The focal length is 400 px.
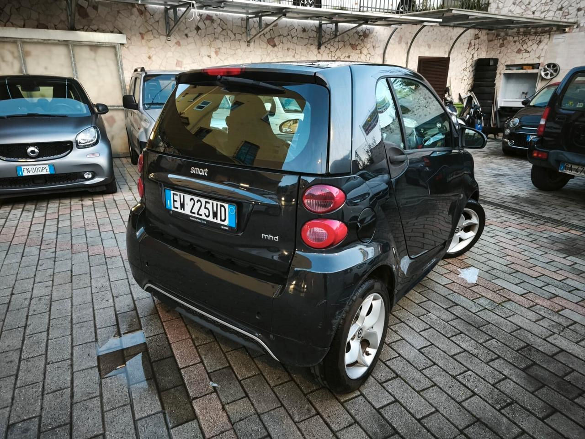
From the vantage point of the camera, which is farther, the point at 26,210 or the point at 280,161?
the point at 26,210

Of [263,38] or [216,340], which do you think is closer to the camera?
[216,340]

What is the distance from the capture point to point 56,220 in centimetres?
513

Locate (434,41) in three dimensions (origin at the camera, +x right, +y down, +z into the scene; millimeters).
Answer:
(4969, -6217, 14047)

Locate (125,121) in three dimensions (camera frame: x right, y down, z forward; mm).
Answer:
(-3861, -2261, 9297)

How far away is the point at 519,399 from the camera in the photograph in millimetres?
2295

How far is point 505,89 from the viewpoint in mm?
15367

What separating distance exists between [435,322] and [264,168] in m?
1.91

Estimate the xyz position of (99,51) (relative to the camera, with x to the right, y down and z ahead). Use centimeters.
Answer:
(-448, -390, 932)

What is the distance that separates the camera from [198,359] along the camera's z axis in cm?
257

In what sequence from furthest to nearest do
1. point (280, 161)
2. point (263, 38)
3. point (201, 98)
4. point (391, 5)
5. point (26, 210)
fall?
point (391, 5), point (263, 38), point (26, 210), point (201, 98), point (280, 161)

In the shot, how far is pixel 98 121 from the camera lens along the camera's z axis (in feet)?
20.5

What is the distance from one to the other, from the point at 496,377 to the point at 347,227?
1437 millimetres

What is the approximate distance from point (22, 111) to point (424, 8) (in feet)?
43.4

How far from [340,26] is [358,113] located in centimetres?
1162

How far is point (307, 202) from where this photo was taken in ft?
6.27

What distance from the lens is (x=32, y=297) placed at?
3271mm

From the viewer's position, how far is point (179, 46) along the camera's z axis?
33.1 ft

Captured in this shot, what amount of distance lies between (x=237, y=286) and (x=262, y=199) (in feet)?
1.55

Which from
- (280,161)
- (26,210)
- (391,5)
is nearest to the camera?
(280,161)

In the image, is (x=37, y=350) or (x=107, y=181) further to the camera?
(x=107, y=181)

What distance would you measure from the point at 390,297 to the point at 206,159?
1.42 meters

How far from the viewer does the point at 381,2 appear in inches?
523
